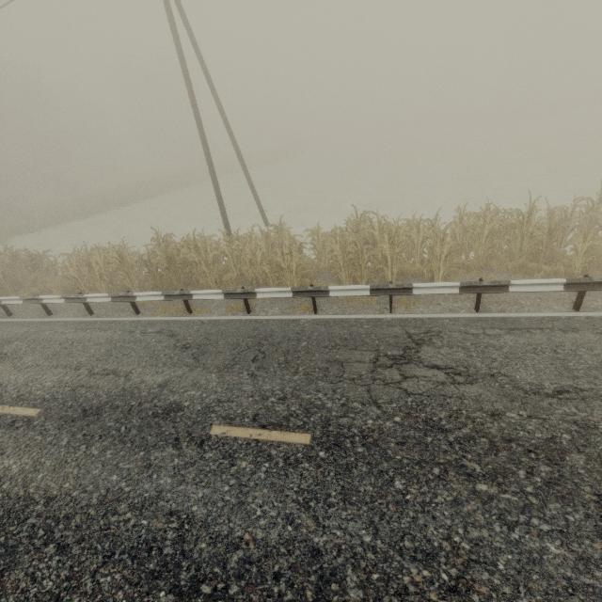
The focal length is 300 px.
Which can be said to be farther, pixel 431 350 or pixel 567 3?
pixel 567 3

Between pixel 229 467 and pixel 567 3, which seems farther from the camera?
pixel 567 3

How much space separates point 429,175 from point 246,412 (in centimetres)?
2570

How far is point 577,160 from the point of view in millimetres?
21547

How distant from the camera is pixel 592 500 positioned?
11.6ft

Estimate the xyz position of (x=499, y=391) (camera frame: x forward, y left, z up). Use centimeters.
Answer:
(502, -332, -151)

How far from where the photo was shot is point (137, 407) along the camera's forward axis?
19.6 feet

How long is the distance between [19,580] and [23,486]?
1.54 m

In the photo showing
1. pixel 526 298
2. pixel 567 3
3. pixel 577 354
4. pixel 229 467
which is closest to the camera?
pixel 229 467

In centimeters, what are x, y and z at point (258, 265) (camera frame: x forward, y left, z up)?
(1029, 146, 121)

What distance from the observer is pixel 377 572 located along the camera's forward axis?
331 centimetres

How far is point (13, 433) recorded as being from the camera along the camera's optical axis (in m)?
5.93

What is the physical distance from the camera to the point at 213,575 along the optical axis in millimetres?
3527

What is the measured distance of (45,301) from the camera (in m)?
10.3

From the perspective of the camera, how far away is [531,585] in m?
3.04

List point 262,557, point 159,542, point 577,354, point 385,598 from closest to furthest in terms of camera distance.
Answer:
1. point 385,598
2. point 262,557
3. point 159,542
4. point 577,354

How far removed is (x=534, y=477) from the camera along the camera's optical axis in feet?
12.6

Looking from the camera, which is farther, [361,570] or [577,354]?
[577,354]
